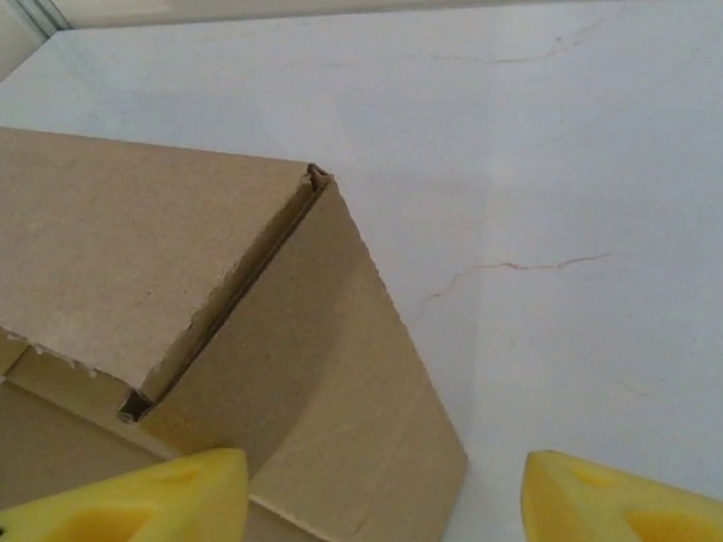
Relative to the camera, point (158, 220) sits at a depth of one hundred two millimetres.
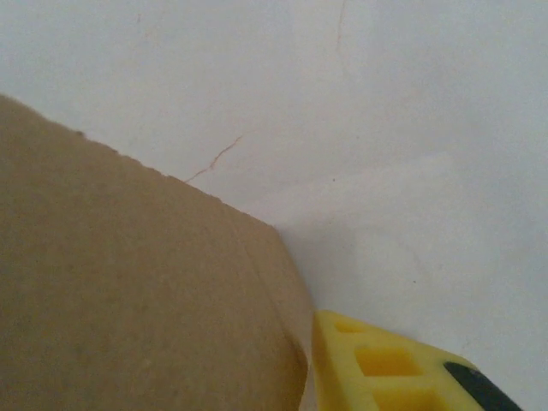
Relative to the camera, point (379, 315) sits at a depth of one hundred fifty-eight millimetres.
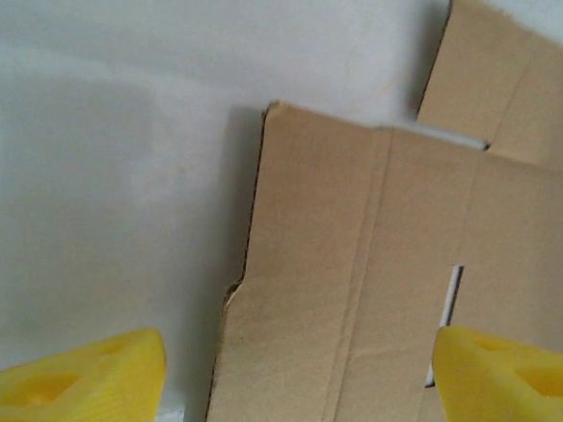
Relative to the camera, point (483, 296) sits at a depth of one hundred seventy-seven millimetres.
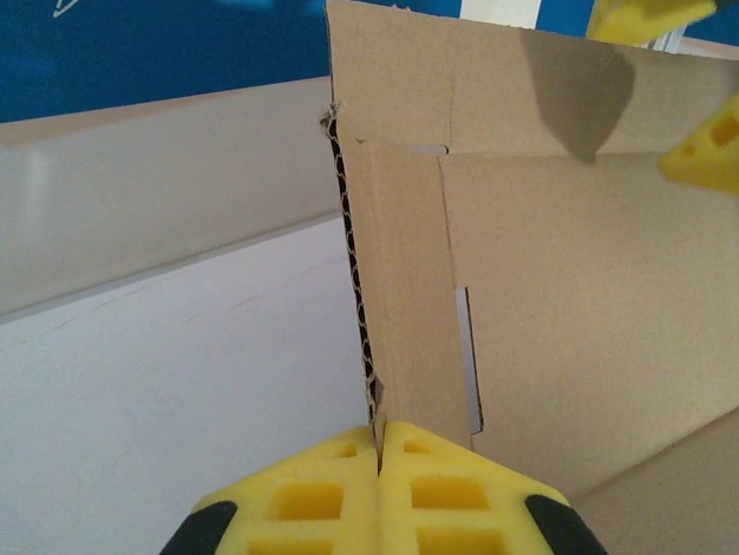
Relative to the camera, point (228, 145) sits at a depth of four hundred five millimetres.
